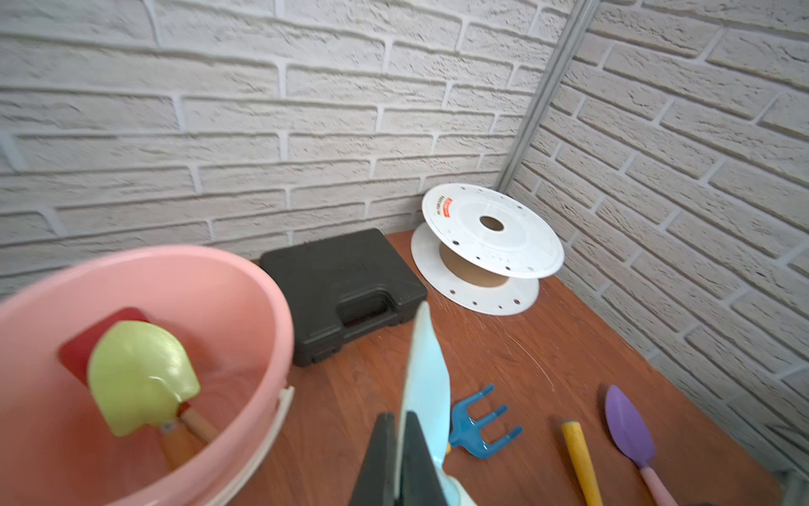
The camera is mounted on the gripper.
### Order the blue rake @ column 464, row 436 and the yellow spade @ column 141, row 378 by distance to the camera: which is closest?
the yellow spade

### Order the purple spade @ column 630, row 434 and the pink bucket @ column 200, row 292 by distance to the camera: which is closest?
the pink bucket

### How far does the yellow spade @ column 141, row 378 extend at its longest? Measure in cm.
~10.5 centimetres

